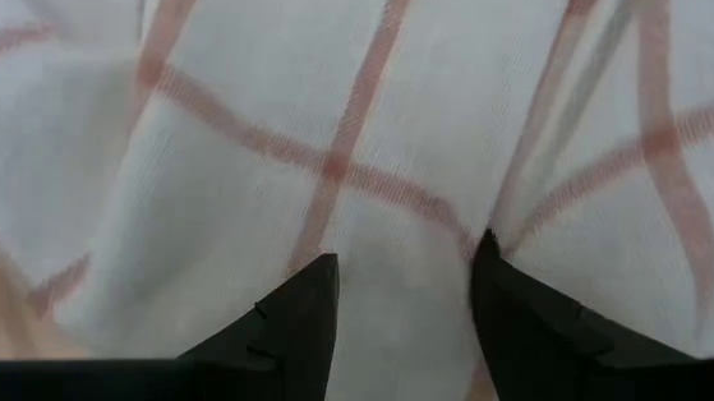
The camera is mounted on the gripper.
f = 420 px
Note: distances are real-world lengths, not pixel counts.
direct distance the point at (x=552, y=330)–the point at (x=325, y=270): 2 in.
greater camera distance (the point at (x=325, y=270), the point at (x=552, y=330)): The point at (x=325, y=270).
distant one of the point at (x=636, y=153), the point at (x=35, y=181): The point at (x=35, y=181).
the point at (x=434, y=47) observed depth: 4 in.
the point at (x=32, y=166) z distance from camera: 5 in.
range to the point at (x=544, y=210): 4 in.
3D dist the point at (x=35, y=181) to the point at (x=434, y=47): 5 in.
